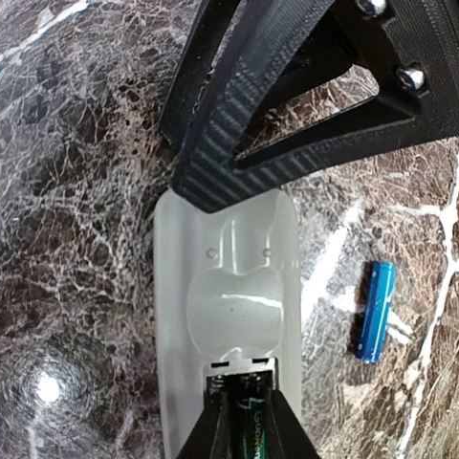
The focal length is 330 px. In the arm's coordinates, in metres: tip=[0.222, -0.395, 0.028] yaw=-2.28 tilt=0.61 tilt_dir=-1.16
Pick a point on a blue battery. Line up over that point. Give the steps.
Blue battery: at (384, 272)
Spot straight below the gripper: (247, 404)
Gap right in the picture ≈ 0.065 m
Gap up in the picture ≈ 0.040 m
Picture right, in the arm's axes = (cos(yaw), sin(yaw)) = (cos(-2.28), sin(-2.28)) = (-0.651, -0.759)
Picture up, in the arm's axes = (-sin(yaw), cos(yaw)) = (0.759, -0.651)
Move = gap right * picture right + gap up * picture up = 0.065 * (-0.651, -0.759) + 0.040 * (0.759, -0.651) = (-0.012, -0.075) m
New position = tip + move = (0.222, -0.395) + (-0.012, -0.075) = (0.210, -0.470) m
Distance to move = sqrt((-0.012)^2 + (-0.075)^2) = 0.076 m
Lined up before the move (within 0.02 m)? 0.076 >= 0.02, so no
